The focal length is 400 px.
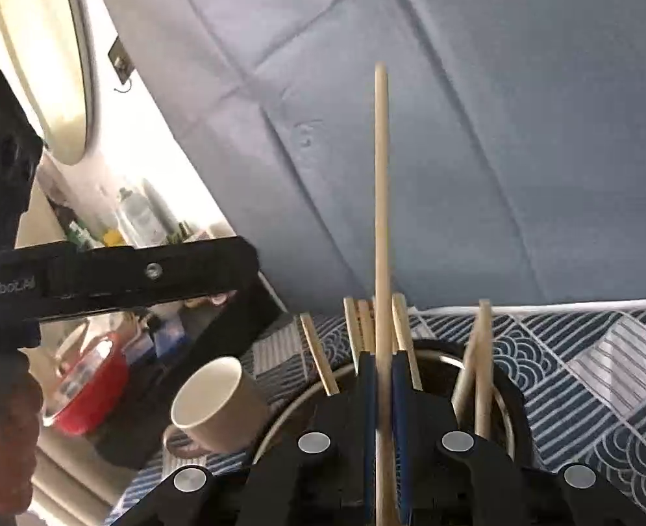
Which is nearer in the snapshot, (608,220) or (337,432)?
(337,432)

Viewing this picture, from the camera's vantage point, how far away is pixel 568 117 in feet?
0.72

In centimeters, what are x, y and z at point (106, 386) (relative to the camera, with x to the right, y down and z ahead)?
(-29.5, 16.1, 46.0)

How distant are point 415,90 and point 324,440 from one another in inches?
10.64

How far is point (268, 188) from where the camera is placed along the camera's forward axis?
46.2cm

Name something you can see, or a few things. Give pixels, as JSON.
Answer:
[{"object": "holder", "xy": [278, 437]}]

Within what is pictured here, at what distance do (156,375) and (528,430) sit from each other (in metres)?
0.51

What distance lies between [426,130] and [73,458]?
3.577 feet

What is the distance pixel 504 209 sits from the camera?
29.9cm

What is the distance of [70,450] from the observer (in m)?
0.81

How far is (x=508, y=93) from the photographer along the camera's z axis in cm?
23.8

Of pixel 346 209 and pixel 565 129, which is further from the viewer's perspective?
pixel 346 209

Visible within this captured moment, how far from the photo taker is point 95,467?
0.84 metres

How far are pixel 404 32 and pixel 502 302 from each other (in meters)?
0.26

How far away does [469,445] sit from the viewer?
0.242 feet

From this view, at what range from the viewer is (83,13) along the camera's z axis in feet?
1.54

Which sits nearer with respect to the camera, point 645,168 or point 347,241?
point 645,168

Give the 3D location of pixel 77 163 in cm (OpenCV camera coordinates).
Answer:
(-59.4, -23.2, 80.3)
